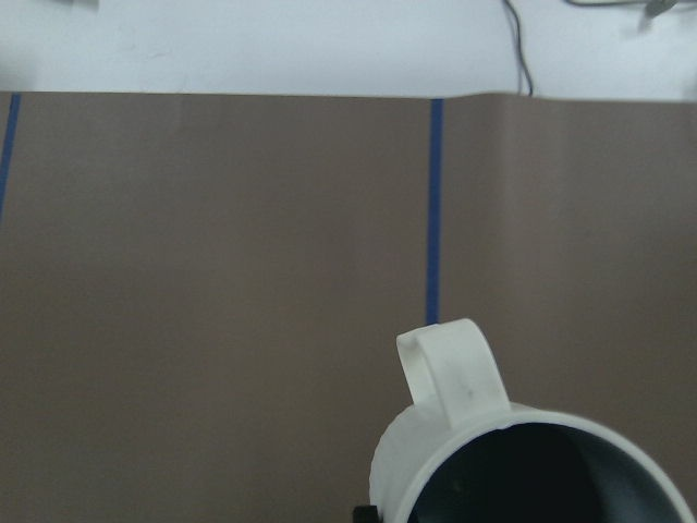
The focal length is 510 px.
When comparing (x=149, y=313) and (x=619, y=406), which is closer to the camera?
(x=619, y=406)

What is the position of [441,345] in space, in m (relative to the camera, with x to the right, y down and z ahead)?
(0.026, 0.023, 0.142)

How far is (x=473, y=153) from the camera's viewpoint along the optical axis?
0.413 meters

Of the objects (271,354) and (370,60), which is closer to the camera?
(271,354)

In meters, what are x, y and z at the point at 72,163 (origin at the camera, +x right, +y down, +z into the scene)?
(-0.253, -0.092, 0.463)

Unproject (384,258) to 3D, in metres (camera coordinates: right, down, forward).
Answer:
(0.029, -0.005, 0.410)

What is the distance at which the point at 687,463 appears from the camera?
0.358m

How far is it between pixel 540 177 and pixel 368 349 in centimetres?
19.3

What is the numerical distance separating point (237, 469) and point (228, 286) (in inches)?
5.78

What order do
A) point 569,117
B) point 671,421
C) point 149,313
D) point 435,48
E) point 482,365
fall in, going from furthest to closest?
point 435,48 → point 149,313 → point 569,117 → point 671,421 → point 482,365

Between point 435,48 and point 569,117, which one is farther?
point 435,48

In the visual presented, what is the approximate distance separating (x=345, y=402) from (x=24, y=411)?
0.281 metres

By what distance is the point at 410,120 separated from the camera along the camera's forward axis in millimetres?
425

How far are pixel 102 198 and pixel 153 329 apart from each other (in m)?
0.129

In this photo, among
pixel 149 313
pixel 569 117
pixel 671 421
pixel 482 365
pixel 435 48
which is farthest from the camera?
pixel 435 48

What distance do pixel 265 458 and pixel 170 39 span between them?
0.470 m

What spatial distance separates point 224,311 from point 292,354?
0.068 meters

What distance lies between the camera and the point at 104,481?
0.417 meters

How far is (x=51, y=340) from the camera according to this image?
17.39 inches

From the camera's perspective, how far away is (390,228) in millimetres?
413

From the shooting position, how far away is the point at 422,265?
0.405 meters

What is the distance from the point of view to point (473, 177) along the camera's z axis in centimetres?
41.0

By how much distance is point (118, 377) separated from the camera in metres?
0.428
